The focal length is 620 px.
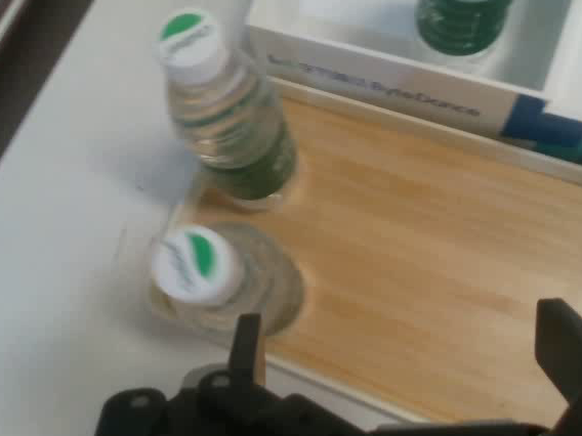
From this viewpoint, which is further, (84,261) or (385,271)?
(84,261)

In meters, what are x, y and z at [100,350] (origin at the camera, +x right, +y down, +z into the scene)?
(-0.136, 0.095, 0.445)

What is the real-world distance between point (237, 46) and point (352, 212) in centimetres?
16.6

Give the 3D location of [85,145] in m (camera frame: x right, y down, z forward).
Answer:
(-0.161, -0.057, 0.486)

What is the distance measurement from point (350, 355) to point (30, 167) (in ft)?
0.94

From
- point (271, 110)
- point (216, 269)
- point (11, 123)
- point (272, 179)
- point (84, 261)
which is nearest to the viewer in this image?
point (216, 269)

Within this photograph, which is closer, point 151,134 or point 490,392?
point 490,392

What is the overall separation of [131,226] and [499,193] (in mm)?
266

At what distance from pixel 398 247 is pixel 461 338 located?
0.239ft

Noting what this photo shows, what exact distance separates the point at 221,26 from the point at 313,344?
26.0cm

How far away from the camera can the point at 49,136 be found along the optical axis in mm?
492

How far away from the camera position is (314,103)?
0.47 m

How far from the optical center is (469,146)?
433mm

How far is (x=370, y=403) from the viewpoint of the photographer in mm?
405

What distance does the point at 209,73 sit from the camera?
284mm

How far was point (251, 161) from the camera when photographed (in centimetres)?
35.2

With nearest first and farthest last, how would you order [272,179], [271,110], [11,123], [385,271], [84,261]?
[271,110] < [272,179] < [385,271] < [84,261] < [11,123]

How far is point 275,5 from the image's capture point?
440 millimetres

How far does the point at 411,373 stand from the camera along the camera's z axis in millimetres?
409

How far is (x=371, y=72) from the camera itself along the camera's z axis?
1.345 feet

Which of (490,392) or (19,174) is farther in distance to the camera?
(19,174)

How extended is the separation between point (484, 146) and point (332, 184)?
0.11m

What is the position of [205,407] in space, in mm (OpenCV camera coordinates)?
(-17, 38, 123)
